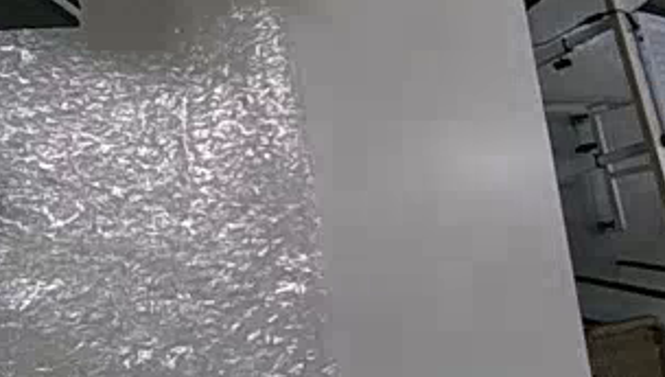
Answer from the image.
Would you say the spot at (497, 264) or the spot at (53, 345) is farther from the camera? The spot at (497, 264).
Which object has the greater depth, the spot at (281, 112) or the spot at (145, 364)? The spot at (281, 112).
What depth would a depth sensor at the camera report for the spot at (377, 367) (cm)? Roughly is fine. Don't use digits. Thirty-one centimetres.
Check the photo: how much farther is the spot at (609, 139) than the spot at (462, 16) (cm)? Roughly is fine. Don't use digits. One hundred sixty-four centimetres.
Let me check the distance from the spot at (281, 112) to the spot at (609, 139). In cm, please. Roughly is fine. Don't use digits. Two hundred seventeen centimetres.
